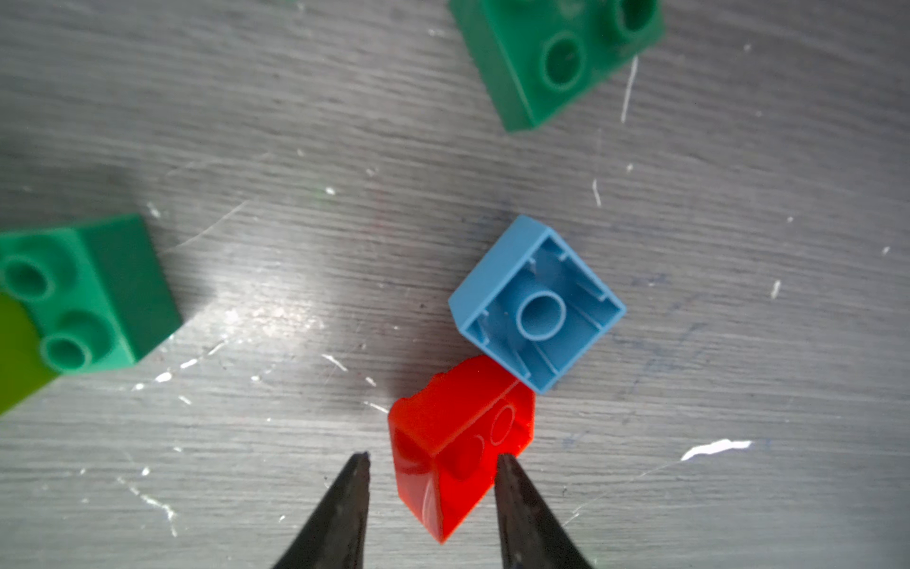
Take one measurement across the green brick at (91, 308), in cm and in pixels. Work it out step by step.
Physical size ≈ 3.2 cm
Endpoints: (79, 225), (100, 370)
Apparent size = √((100 - 79)² + (370 - 225)²) = 147 px
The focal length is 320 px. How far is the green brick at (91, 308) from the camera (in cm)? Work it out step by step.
Distance = focal length · physical size / apparent size = 320 · 3.2 / 147 = 7.0 cm
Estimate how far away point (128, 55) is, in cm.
7.1
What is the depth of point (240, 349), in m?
0.098
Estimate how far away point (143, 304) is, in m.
0.081
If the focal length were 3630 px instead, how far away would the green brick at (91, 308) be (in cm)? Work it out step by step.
Distance = focal length · physical size / apparent size = 3630 · 3.2 / 147 = 79.0 cm
